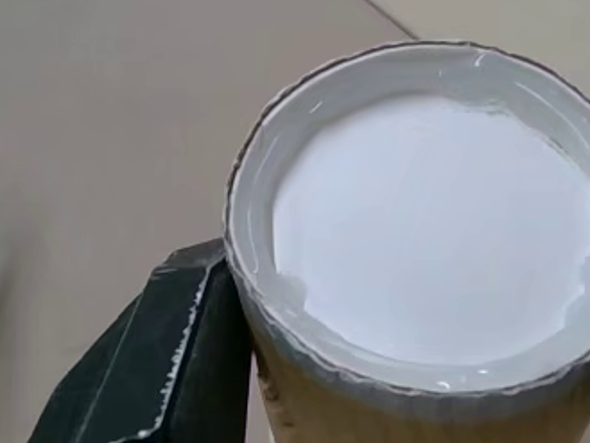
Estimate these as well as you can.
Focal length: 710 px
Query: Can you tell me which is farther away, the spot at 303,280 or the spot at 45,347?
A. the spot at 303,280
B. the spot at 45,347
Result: B
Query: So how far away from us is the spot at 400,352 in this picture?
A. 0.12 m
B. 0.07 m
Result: B
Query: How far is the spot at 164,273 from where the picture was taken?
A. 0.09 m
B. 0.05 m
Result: A
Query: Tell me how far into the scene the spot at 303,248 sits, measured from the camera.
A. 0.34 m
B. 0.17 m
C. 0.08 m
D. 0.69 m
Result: C
